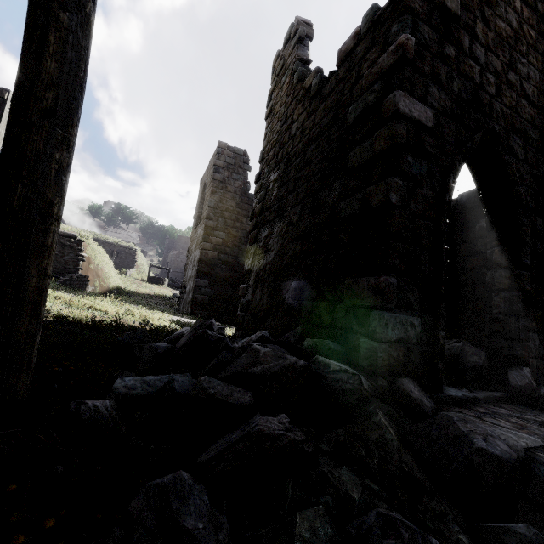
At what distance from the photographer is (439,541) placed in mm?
1745

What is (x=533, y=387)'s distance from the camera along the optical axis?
3.85 m

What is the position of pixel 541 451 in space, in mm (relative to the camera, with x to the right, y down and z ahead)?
(2191, 1464, 2215)

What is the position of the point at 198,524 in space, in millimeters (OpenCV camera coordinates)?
(-364, 1247, 1346)

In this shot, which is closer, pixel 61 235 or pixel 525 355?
pixel 525 355

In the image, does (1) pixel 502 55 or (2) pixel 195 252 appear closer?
(1) pixel 502 55

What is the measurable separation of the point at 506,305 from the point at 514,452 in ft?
9.96

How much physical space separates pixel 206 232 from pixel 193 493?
14759 mm

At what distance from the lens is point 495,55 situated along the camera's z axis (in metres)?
4.66

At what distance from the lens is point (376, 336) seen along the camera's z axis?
3.18 meters

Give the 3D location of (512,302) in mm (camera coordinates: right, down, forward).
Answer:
(3900, 490, 4418)

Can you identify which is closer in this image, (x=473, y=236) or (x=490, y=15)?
(x=490, y=15)

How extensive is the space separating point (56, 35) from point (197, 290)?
43.9 ft

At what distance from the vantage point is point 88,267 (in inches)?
618

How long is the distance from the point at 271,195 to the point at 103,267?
14.9m

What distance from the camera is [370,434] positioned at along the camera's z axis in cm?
249

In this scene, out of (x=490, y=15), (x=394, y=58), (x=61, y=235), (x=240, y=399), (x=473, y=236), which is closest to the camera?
(x=240, y=399)

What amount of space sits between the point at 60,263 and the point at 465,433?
705 inches

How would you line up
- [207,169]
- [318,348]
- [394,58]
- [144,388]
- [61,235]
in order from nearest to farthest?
[144,388]
[318,348]
[394,58]
[61,235]
[207,169]

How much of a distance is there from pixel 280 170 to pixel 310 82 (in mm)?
2064

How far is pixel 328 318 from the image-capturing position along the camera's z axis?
13.7 feet

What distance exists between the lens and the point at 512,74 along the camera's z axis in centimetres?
486

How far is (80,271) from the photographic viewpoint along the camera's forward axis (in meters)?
14.7
